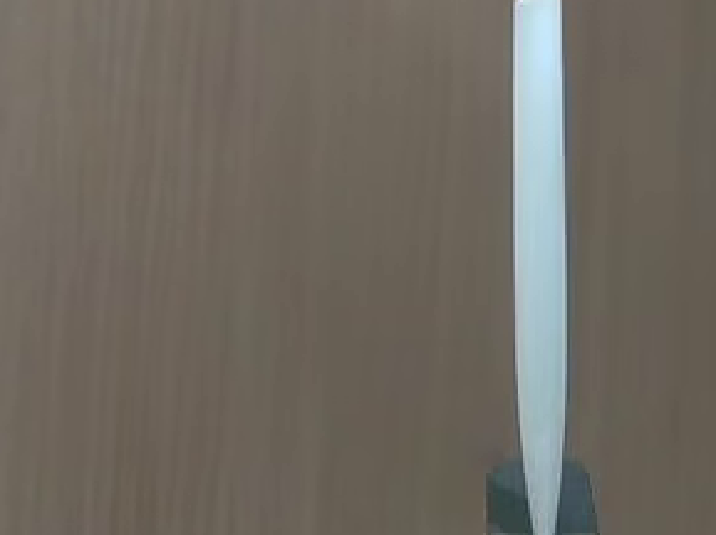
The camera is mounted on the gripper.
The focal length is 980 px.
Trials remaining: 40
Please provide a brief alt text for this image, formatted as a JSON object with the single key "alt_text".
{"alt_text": "A long, pale, tapering object and a dark piece at the bottom edge, against a brown wood-grain surface."}
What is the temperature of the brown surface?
It cannot be determined from the photo.
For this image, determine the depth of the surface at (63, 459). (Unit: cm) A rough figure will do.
34 centimetres
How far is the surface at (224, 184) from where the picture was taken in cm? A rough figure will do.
38 centimetres
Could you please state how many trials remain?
There are 40 trials remaining.
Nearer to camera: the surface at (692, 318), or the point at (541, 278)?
the point at (541, 278)
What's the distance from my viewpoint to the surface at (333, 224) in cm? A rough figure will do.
42 centimetres
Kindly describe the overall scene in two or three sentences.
The image shows a brown surface with a vertical wood-grain pattern, most of which is unobstructed. On the right side, a long, smooth, pale object extends vertically and narrows towards the bottom. A dark grey piece is partly visible behind or beside its lower end.
